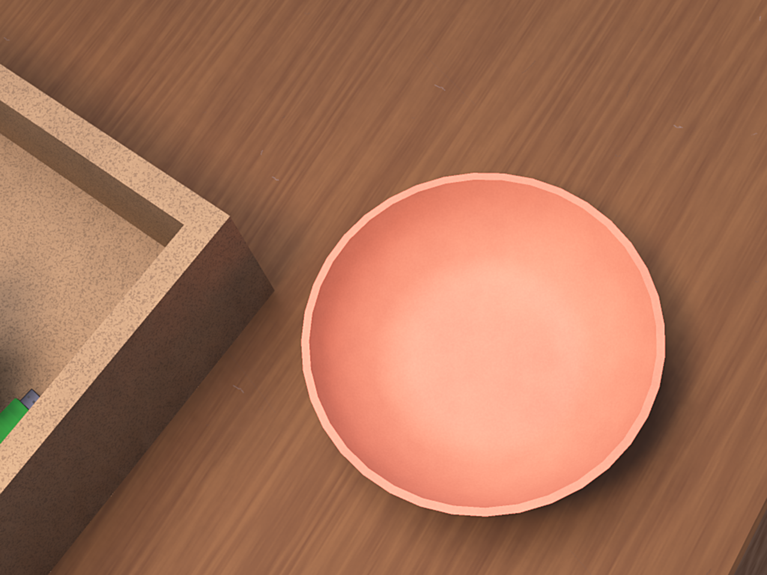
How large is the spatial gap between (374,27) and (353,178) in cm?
8.1

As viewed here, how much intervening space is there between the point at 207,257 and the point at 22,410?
0.389 ft

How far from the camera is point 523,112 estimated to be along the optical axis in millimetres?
478

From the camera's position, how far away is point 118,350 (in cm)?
37.8

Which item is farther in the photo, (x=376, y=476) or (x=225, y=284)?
(x=225, y=284)

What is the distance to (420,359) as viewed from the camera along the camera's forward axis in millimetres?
437

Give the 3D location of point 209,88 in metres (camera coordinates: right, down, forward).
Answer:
(-0.083, -0.094, 0.504)

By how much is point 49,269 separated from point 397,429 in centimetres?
17.6

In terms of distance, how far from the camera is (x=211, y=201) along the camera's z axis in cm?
48.1

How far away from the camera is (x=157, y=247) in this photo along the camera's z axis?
473mm

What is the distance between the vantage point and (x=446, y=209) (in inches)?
17.23

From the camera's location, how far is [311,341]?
41.3 centimetres

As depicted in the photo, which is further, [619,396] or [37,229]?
[37,229]

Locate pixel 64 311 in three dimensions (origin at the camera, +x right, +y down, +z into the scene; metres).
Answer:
(-0.140, 0.011, 0.467)

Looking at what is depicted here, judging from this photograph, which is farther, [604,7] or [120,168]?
[604,7]

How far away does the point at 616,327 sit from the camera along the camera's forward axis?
1.372ft
